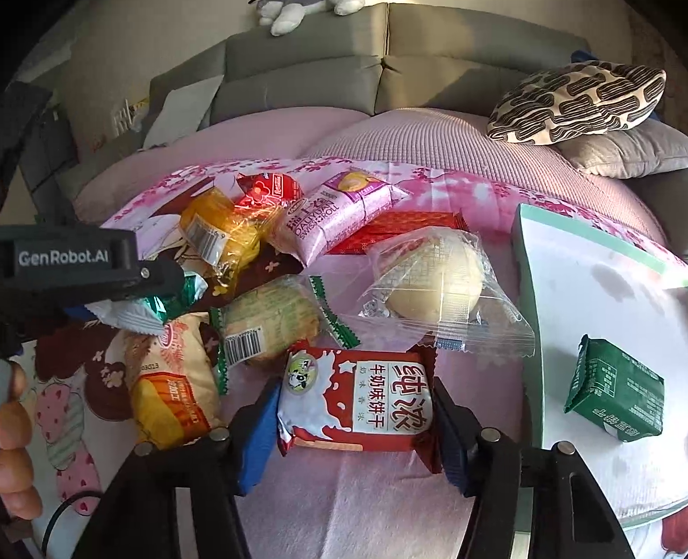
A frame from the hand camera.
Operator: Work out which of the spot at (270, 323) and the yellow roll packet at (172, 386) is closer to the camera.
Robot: the yellow roll packet
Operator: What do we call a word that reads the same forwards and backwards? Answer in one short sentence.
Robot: It is called a palindrome.
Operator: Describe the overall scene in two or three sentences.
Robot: A black gripper reaches over a table spread with a pink patterned cloth and an assortment of packaged snacks. A pale tray with a green rim sits on the right. Behind the table are a sofa with a pink cover and several cushions.
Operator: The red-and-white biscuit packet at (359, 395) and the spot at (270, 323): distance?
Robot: approx. 6.6 cm
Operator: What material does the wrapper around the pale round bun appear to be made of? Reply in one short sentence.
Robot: It appears to be made of clear plastic.
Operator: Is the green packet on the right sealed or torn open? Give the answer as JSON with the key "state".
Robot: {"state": "sealed"}
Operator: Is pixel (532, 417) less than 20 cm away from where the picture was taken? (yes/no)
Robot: yes
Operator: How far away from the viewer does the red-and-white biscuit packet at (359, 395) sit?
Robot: approx. 9.9 cm
